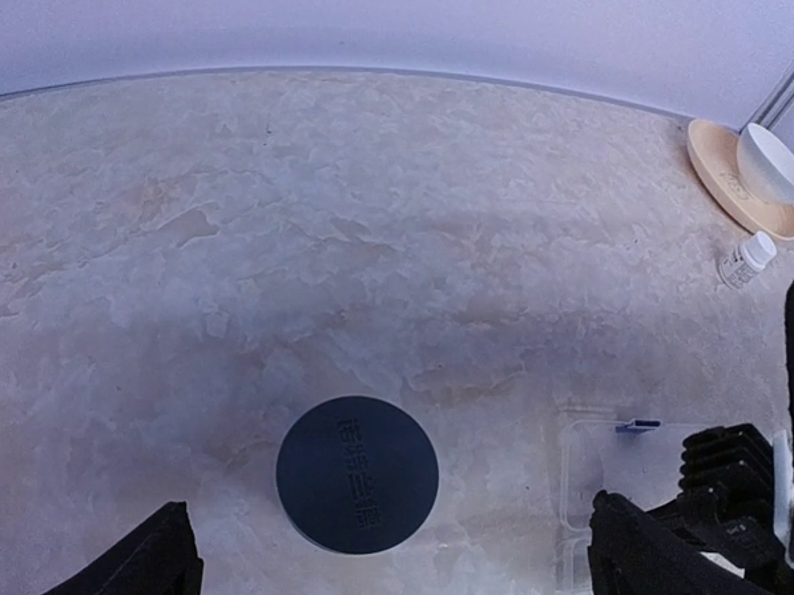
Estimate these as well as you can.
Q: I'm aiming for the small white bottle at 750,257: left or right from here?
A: Going by the photo, right.
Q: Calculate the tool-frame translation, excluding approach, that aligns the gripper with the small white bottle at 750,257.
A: You'd move 0.338 m right and 0.031 m down.
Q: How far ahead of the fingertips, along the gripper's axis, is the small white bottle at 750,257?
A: Looks like 0.262 m.
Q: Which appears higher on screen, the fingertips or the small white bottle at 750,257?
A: The small white bottle at 750,257 is higher in the frame.
